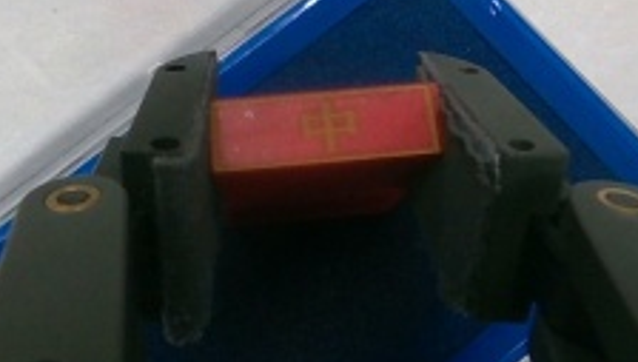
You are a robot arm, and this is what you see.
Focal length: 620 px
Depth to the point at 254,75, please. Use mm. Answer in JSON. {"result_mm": 127}
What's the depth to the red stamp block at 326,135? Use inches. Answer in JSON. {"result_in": 3.8}
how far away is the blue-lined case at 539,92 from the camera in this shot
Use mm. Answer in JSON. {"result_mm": 128}
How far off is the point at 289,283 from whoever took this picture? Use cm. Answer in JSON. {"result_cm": 12.0}
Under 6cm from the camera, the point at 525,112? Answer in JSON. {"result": false}
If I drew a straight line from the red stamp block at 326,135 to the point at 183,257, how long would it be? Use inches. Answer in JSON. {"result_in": 1.1}
